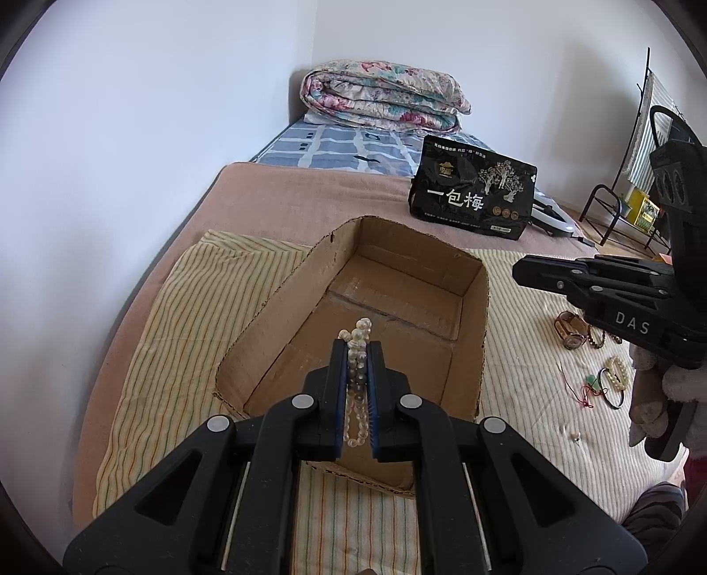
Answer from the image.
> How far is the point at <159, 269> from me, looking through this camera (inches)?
11.9 in.
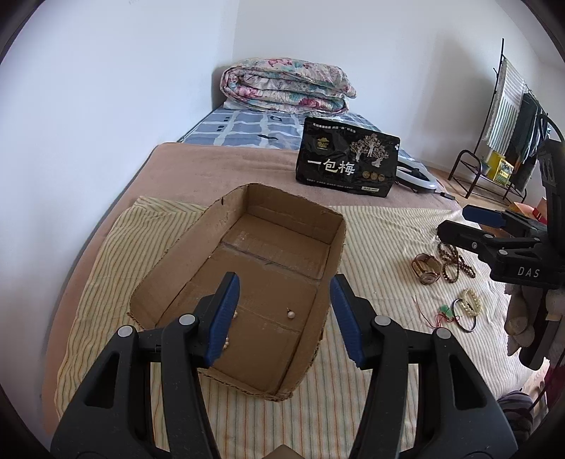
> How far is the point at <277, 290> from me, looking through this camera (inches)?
10.5 in.
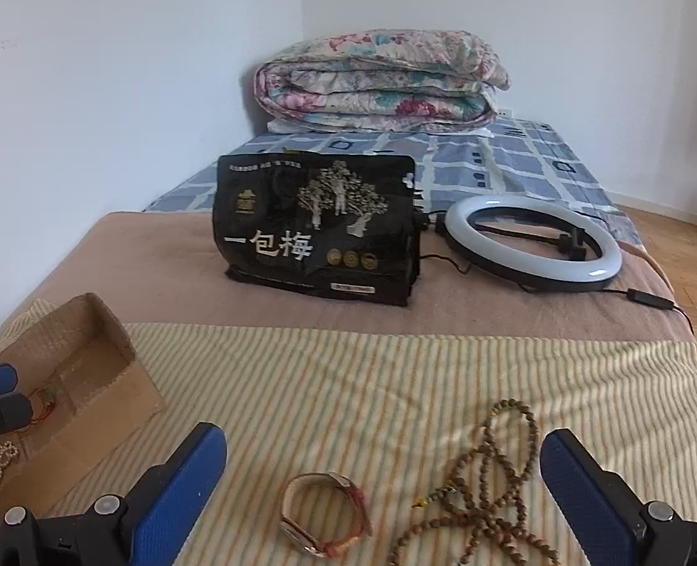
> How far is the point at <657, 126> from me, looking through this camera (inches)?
43.9 in.
